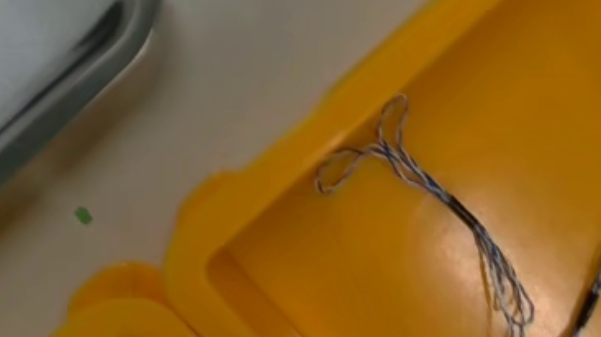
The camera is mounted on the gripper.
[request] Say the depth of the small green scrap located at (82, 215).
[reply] around 285 mm
